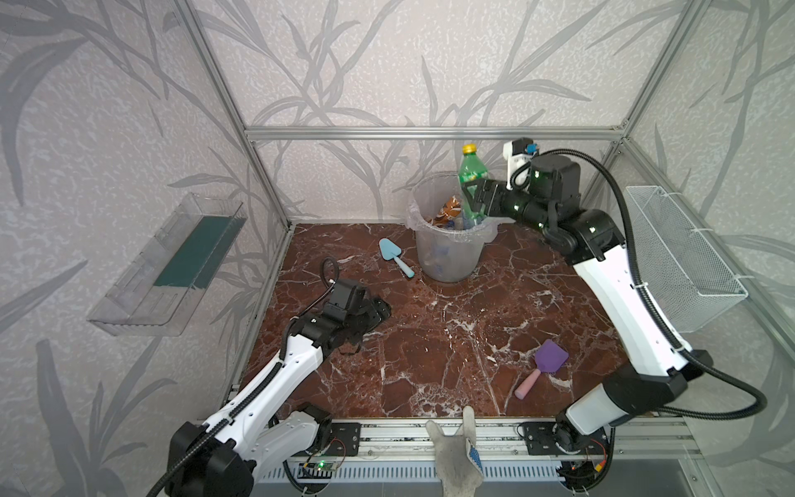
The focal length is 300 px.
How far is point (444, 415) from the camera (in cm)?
79.3
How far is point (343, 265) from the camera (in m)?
1.11
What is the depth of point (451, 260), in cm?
95.7
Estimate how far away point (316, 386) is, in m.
0.84
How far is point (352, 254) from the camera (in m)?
1.14
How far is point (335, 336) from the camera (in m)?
0.55
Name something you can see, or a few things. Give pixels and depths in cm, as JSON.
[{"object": "aluminium front rail", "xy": [384, 436], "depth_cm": 76.8}]
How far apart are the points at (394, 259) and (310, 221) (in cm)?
41.9
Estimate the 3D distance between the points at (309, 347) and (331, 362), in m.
0.40
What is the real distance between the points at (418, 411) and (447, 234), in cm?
47.4
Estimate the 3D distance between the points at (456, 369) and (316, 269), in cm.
59.7
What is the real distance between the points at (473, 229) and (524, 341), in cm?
38.8
